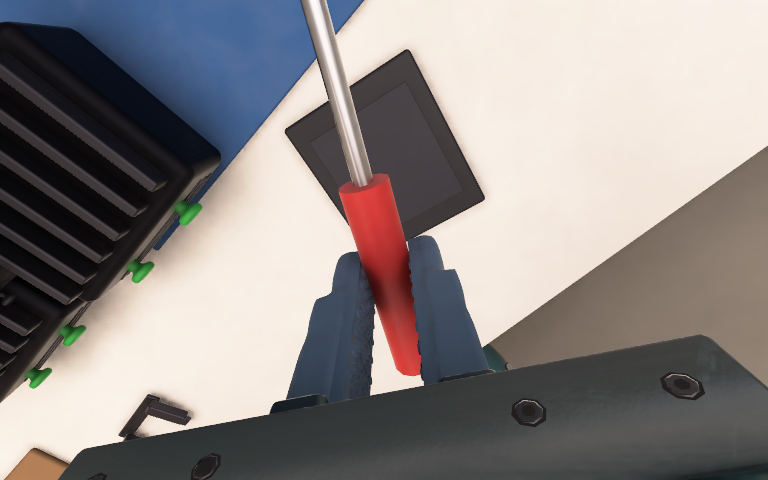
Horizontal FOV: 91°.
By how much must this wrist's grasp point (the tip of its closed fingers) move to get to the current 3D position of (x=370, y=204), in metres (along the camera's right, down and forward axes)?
(-0.007, -0.022, -0.030)

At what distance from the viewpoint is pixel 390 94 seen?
0.904 feet

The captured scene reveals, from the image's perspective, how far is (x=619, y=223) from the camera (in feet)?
1.066

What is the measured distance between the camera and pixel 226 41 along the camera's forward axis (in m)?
0.265

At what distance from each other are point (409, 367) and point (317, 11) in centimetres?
12.6

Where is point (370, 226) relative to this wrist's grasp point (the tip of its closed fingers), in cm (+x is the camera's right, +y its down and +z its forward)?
(-0.7, -1.5, -2.6)

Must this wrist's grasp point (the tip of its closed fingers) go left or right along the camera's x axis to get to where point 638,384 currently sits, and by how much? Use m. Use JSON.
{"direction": "right", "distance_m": 0.033}

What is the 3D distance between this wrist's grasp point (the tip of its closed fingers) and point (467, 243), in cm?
19.5

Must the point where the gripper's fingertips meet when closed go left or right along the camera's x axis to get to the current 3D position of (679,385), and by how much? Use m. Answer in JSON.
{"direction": "right", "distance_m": 0.037}

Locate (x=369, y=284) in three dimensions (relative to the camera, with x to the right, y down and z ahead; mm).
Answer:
(-5, 16, 141)

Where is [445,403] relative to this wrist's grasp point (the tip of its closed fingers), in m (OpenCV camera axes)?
(0.007, 0.015, -0.093)

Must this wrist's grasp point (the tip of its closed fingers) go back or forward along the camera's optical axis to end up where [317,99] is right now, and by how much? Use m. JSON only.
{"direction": "forward", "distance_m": 0.132}

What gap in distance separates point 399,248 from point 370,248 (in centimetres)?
1.0

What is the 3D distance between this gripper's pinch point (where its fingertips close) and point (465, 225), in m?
0.188

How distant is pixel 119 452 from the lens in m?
0.068

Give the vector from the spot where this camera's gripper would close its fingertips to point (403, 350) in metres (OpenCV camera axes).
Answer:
(0.005, 0.033, -0.004)

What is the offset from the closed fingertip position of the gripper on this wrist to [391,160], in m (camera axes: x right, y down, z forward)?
(0.003, -0.072, 0.144)

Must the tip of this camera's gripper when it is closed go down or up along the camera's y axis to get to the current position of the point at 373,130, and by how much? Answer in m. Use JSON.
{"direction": "up", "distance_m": 0.092}

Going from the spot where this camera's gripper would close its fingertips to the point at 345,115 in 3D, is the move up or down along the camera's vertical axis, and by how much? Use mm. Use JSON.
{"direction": "up", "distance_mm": 48}
